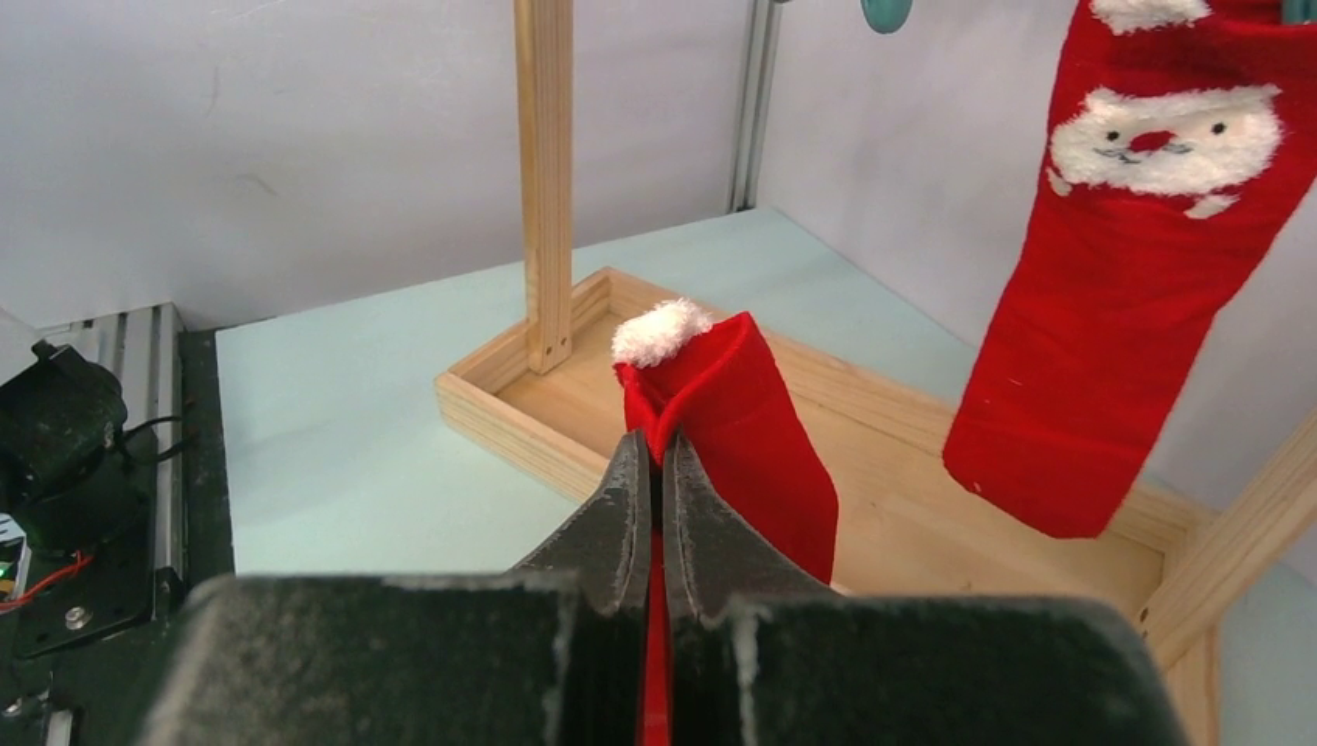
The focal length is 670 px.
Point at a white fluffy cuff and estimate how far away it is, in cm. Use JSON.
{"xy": [656, 333], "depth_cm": 16.8}
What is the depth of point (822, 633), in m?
0.032
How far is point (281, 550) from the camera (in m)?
0.488
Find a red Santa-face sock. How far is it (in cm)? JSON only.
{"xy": [693, 364], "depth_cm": 16.0}
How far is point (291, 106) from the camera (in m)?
0.662
